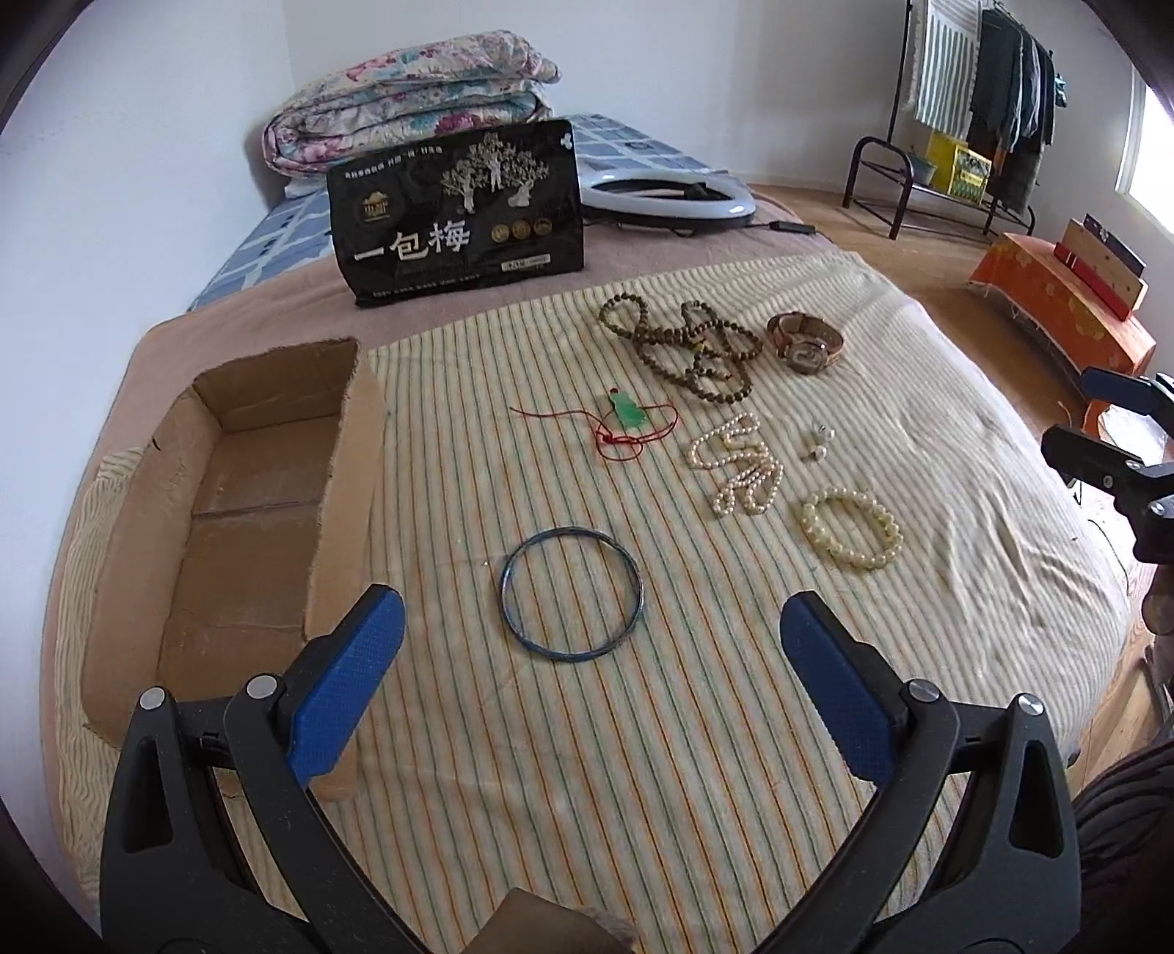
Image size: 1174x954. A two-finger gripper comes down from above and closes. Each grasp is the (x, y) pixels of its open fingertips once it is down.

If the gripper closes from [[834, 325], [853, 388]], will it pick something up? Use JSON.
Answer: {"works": false, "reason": "slips"}

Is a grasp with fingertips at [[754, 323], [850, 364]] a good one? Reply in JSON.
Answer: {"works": true}

